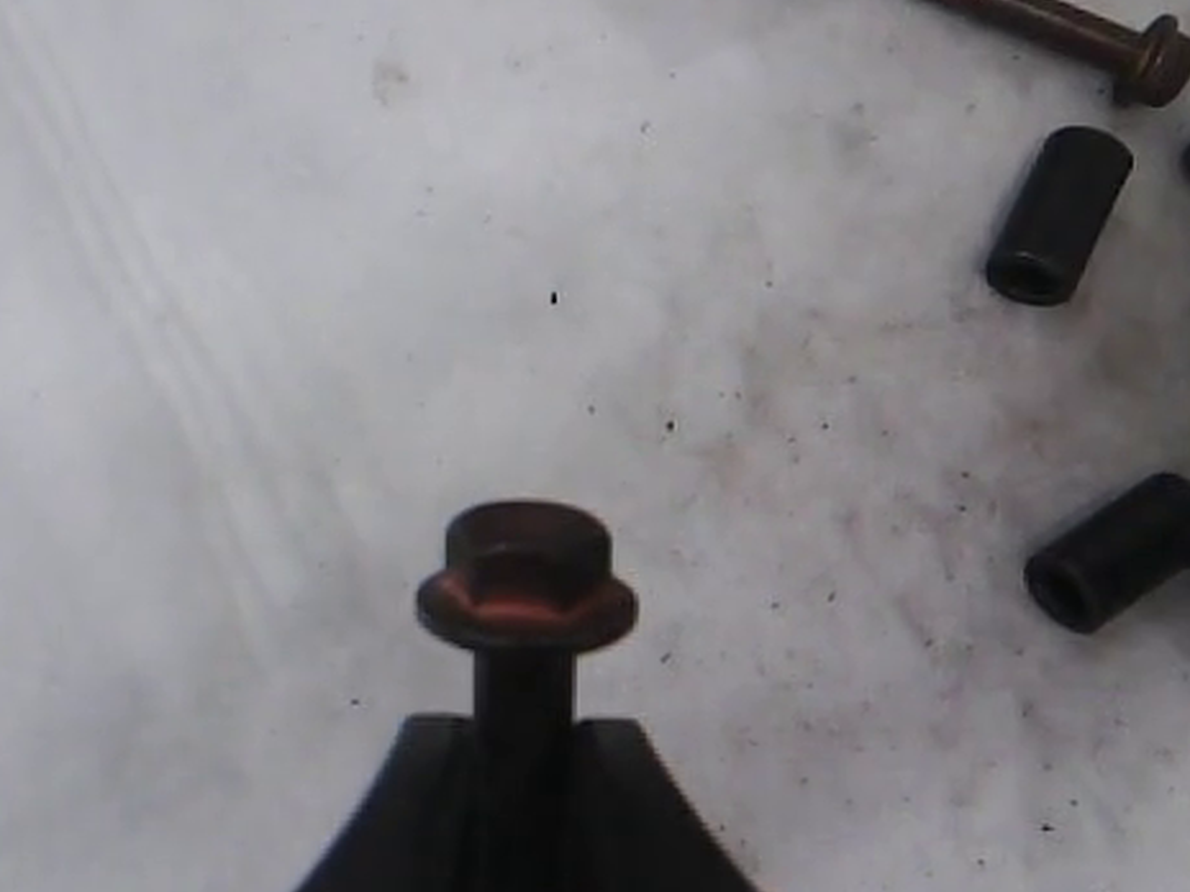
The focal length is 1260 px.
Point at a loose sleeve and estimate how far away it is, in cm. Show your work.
Pixel: (1060, 214)
Endpoints: (1016, 300), (1101, 131)
Size in pixels = sqrt((1101 - 1016)^2 + (300 - 131)^2) = 189 px
Actual size ≈ 3.7 cm
Depth = focal length * actual size / size in pixels = 1260 * 3.7 / 189 = 24.7 cm
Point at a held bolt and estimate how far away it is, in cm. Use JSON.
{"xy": [524, 588], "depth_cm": 10.1}
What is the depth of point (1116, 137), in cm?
27.6
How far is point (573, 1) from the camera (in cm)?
26.1
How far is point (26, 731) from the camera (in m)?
0.217
